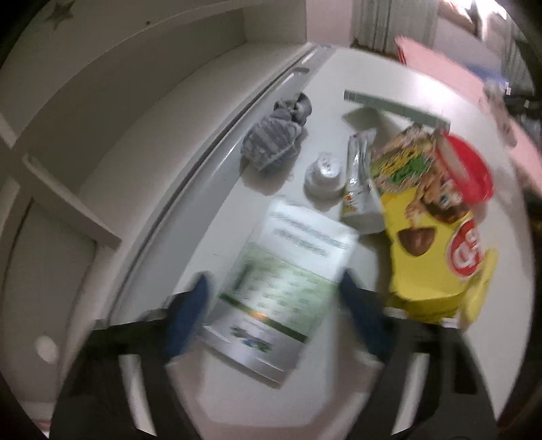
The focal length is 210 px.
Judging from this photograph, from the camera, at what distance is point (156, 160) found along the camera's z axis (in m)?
0.14

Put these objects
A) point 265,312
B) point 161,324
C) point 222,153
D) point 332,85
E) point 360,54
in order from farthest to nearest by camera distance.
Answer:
point 360,54
point 332,85
point 222,153
point 265,312
point 161,324

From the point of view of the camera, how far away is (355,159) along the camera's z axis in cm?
12.7

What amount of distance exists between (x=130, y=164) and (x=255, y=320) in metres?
0.16

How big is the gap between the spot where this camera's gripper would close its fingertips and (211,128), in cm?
12.4

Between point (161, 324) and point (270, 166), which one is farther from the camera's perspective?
point (270, 166)

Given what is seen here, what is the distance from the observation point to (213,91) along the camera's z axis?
187mm

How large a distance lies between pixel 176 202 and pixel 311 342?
0.11m

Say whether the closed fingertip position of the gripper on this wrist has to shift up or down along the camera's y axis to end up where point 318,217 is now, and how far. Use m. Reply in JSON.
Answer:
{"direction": "up", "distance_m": 0.036}

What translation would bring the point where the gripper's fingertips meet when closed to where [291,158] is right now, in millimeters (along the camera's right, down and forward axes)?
(13, -75, 2)

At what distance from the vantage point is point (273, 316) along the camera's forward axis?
9.0cm

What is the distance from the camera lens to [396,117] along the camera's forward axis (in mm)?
152

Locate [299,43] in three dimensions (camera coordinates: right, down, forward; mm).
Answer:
(49, -312, 267)

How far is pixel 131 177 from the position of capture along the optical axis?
138mm

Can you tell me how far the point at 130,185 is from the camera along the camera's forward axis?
134 mm

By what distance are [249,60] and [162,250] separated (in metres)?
0.27

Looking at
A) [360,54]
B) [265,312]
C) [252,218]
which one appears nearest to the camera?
[265,312]

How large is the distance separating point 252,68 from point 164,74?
143 mm

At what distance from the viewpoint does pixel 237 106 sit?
0.17 metres

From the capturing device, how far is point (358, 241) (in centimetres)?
10.4

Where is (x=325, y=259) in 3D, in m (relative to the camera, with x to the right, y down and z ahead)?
(0.027, 0.020, 0.101)

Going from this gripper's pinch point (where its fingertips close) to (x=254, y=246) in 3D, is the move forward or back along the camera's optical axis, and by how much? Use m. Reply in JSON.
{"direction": "back", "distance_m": 0.023}

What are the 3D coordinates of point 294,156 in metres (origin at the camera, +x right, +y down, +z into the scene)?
(0.015, -0.042, 0.133)

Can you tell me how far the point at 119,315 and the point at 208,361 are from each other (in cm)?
6.4

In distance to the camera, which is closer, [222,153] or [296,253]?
[296,253]

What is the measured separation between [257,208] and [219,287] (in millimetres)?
48

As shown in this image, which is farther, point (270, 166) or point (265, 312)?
point (270, 166)
